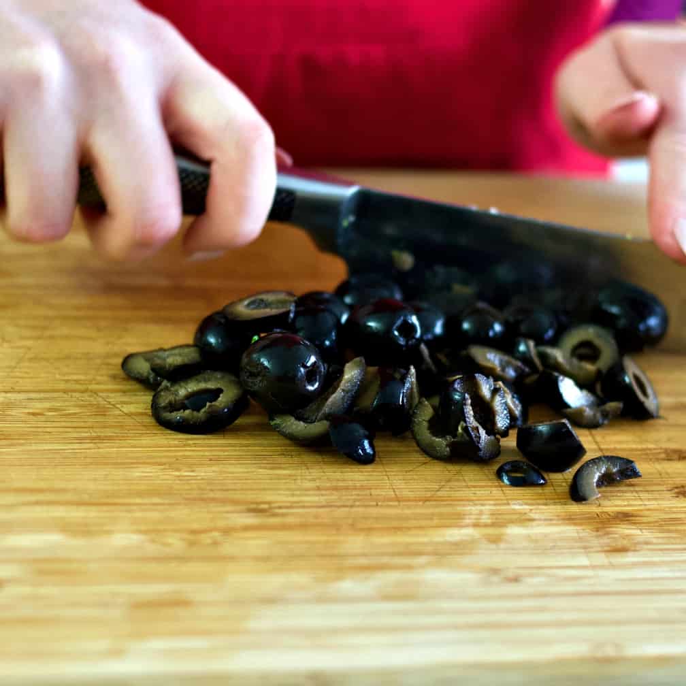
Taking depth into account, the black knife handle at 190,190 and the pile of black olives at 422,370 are 8cm apart.
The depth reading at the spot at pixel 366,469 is 30cm.
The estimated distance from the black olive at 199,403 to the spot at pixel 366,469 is 5cm.
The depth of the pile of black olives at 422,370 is 33cm.
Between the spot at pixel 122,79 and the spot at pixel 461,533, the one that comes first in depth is the spot at pixel 461,533.
